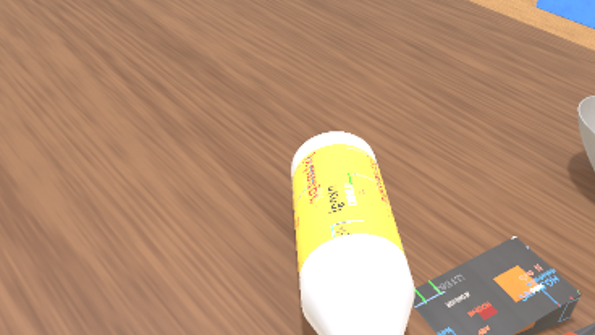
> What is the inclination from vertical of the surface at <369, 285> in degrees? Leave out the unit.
66
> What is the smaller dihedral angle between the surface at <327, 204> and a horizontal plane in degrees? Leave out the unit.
32
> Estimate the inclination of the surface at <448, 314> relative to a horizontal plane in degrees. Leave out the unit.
15
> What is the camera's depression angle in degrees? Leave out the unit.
33
